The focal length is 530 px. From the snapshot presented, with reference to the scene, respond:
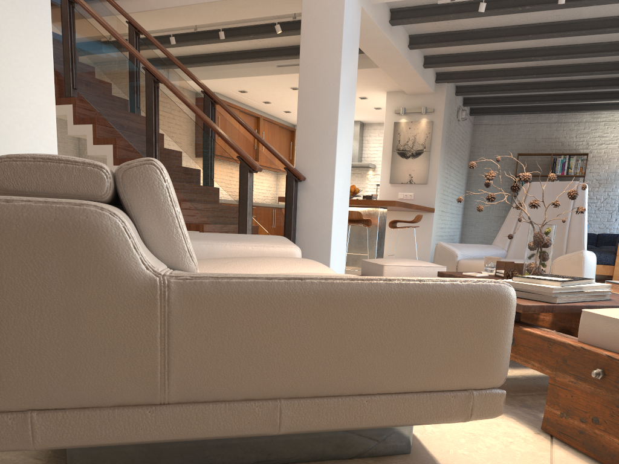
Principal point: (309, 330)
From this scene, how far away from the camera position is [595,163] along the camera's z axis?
1071cm

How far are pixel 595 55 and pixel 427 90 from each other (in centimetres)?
245

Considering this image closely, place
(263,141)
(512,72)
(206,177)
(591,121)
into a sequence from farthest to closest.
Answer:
(591,121) > (512,72) > (263,141) > (206,177)

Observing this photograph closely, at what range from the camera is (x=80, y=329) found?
3.06 feet

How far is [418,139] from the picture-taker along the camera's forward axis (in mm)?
8818

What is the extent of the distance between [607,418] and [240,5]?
590 cm

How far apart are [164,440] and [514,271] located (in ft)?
6.60

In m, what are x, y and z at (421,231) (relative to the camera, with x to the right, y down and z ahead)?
(1.93, -1.71, 9.08)

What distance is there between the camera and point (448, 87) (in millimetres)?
8656

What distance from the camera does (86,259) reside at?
2.99 ft

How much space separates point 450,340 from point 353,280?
0.26 metres

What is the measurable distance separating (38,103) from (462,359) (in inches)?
80.8

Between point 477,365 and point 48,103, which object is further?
point 48,103

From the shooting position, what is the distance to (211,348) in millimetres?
1004

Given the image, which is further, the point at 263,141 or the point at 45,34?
the point at 263,141

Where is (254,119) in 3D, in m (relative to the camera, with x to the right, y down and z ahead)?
(-1.14, -4.39, 11.00)

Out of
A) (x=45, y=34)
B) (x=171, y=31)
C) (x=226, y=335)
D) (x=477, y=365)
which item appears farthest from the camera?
(x=171, y=31)

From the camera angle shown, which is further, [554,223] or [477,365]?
[554,223]

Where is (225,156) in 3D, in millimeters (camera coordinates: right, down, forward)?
(-731, -1515, 4600)

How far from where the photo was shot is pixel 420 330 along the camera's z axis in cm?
112

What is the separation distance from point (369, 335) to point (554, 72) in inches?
336

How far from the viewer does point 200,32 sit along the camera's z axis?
708cm

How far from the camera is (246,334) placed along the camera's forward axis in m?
1.02
